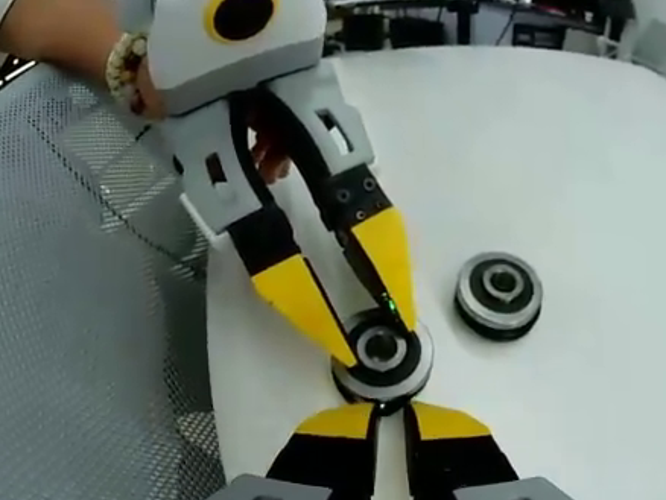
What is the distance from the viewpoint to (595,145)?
228 millimetres

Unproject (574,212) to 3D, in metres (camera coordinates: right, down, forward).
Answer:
(0.164, -0.026, 0.175)

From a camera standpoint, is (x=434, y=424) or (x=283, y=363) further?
(x=283, y=363)

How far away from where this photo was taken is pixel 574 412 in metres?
0.098

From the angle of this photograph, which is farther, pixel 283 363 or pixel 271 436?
pixel 283 363

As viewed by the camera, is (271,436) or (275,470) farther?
(271,436)

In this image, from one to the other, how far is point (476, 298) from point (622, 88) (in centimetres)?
59.4

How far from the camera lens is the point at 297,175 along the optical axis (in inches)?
9.70

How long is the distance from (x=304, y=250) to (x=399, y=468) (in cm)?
12.9

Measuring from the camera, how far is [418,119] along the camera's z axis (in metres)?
0.285

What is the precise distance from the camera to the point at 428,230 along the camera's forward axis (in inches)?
7.33

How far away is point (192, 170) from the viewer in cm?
12.0

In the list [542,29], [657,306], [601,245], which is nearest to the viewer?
[657,306]

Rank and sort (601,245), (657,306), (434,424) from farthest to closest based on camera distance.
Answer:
(601,245), (657,306), (434,424)

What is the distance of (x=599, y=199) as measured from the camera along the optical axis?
0.179m

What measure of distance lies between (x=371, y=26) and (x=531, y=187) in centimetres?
370.6

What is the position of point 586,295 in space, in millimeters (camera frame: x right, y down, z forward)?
(136, 26, 134)

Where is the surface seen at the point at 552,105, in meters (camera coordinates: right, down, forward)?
(0.256, -0.178, 0.292)

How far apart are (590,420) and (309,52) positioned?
20.6cm

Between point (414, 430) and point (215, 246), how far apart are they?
16.8 centimetres

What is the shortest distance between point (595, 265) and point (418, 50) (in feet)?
1.632

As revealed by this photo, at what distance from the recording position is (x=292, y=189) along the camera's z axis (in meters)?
0.234

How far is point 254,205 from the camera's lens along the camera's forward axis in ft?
0.389
